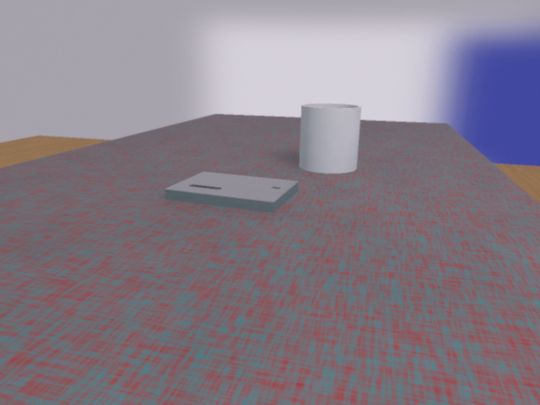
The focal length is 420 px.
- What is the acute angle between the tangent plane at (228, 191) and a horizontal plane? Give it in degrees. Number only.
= 0
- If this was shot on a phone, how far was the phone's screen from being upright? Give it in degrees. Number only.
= 18
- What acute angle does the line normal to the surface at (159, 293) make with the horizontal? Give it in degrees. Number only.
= 90
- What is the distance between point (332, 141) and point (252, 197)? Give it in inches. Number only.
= 6.7
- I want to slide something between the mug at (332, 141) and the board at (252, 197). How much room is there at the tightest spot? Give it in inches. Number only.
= 3.5
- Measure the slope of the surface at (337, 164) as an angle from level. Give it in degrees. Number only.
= 90
